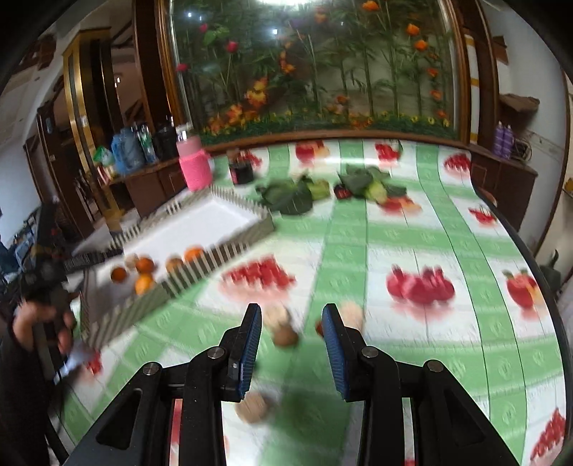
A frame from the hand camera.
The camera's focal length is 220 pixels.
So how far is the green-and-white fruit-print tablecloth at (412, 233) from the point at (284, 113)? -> 46.4 in
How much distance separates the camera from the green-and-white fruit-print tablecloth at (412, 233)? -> 11.6 in
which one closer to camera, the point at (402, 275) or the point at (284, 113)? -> The point at (402, 275)
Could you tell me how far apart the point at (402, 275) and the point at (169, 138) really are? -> 61.4 in
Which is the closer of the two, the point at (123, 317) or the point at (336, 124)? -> The point at (123, 317)
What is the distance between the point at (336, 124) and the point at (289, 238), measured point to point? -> 42.3 in
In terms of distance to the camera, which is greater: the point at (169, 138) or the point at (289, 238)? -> The point at (169, 138)
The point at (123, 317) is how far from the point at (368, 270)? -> 12.1 in
